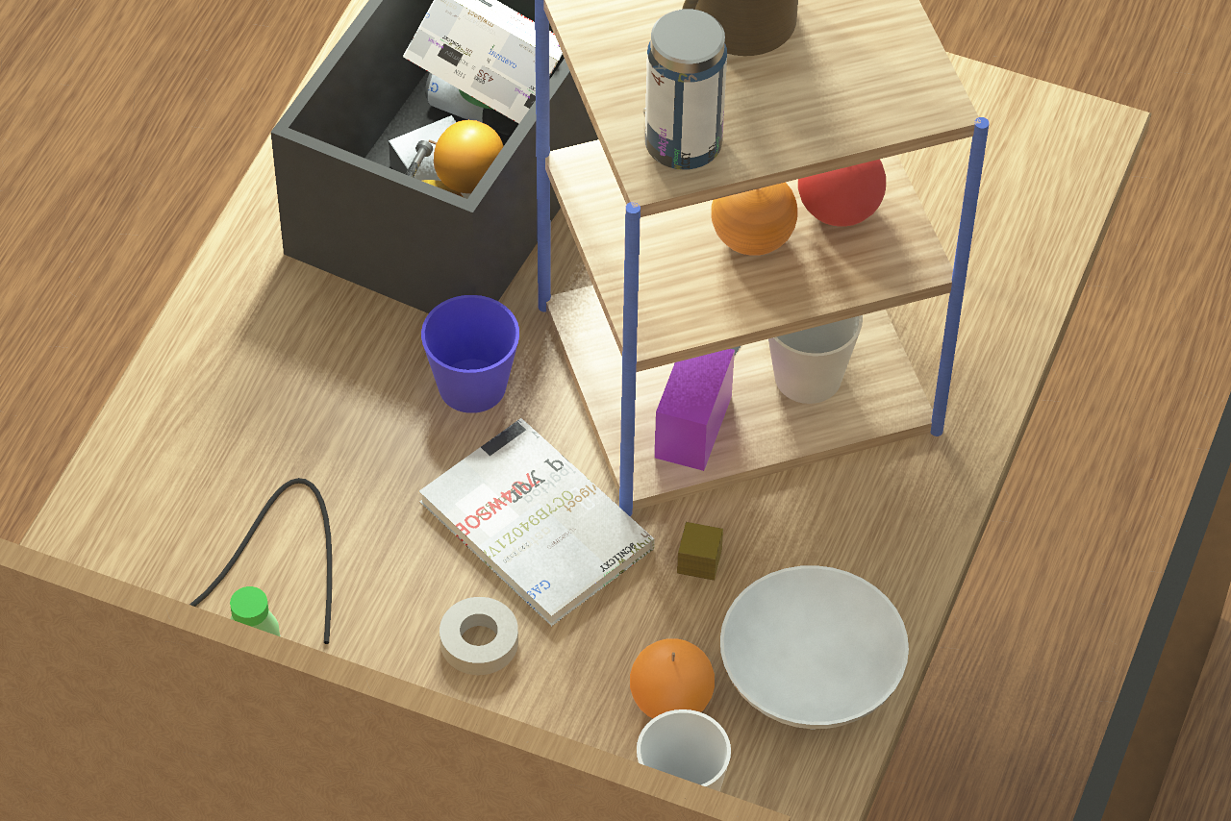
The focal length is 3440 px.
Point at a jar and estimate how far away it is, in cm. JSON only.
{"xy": [686, 89], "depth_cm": 258.9}
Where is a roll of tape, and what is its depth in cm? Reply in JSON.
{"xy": [483, 654], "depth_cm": 287.1}
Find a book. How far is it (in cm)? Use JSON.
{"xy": [537, 521], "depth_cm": 295.4}
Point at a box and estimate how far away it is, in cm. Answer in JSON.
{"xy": [482, 52], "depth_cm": 305.4}
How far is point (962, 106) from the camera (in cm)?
271.3
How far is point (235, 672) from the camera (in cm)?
240.2
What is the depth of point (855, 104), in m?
2.713
